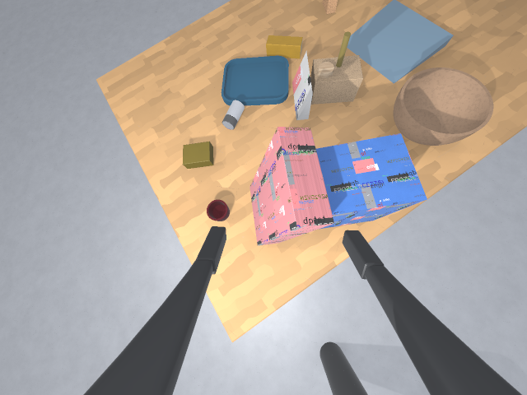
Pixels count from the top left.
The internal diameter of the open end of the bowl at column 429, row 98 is 11.6 centimeters.
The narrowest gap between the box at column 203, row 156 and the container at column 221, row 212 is 7.6 centimeters.
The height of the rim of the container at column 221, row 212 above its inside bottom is 1.7 centimeters.
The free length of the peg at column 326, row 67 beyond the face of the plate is 0.9 centimeters.
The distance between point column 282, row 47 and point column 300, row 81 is 10.5 centimeters.
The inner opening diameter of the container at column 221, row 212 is 3.0 centimeters.
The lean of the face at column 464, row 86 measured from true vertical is 6 degrees.
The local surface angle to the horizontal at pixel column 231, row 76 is 1 degree.
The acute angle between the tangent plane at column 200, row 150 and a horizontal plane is 0 degrees.
